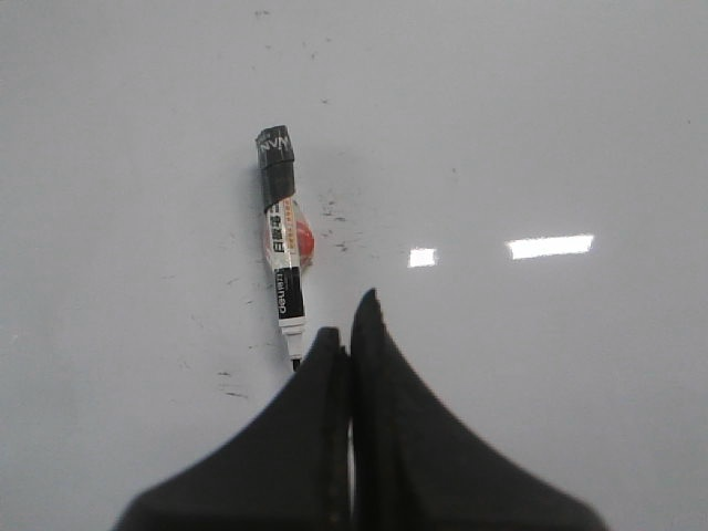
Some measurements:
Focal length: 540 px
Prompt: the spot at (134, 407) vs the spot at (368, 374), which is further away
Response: the spot at (134, 407)

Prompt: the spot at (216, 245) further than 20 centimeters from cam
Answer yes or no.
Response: yes

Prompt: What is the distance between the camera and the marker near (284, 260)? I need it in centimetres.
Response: 30.5 centimeters

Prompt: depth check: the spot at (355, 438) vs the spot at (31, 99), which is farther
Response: the spot at (31, 99)

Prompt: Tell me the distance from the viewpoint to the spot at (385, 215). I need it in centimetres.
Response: 33.2 centimeters

